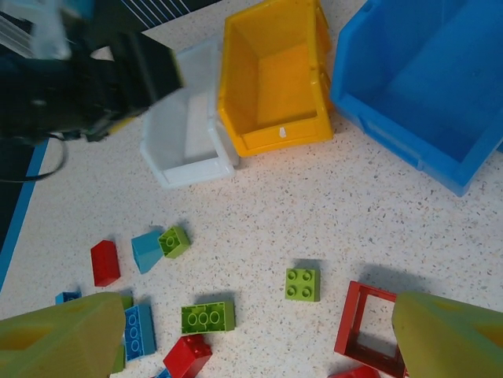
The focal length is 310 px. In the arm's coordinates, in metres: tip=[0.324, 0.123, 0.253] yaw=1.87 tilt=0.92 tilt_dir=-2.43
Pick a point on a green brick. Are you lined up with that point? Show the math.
Green brick: at (302, 284)
Where the gripper would land if it went straight down: (374, 306)
Gap right in the picture ≈ -0.064 m
Gap up in the picture ≈ 0.022 m
Picture right, in the arm's axes = (cos(yaw), sin(yaw)) = (cos(1.87), sin(1.87)) = (-0.295, 0.956)
Picture up, in the arm's axes = (-sin(yaw), cos(yaw)) = (-0.956, -0.295)
Move = gap right * picture right + gap up * picture up = -0.064 * (-0.295, 0.956) + 0.022 * (-0.956, -0.295) = (-0.002, -0.068) m
Goal = tip + move = (0.324, 0.123) + (-0.002, -0.068) = (0.322, 0.055) m
Length of the move = sqrt((-0.002)^2 + (-0.068)^2) = 0.068 m
Lined up (within 0.02 m)? 0.068 >= 0.02, so no
